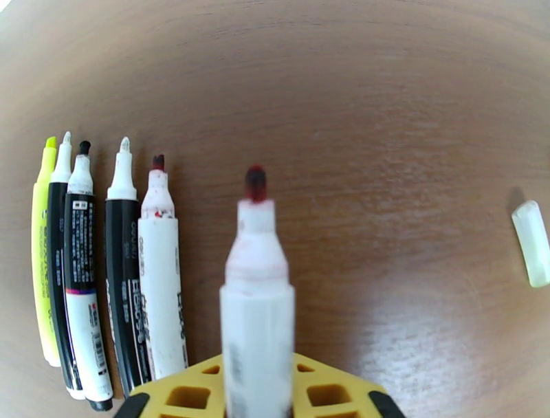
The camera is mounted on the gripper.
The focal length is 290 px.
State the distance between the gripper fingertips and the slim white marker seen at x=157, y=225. 6.0 centimetres
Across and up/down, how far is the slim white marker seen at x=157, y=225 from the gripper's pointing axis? 3.8 centimetres left; 3.7 centimetres up
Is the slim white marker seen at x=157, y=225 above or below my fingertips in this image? above
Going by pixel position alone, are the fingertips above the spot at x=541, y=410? yes
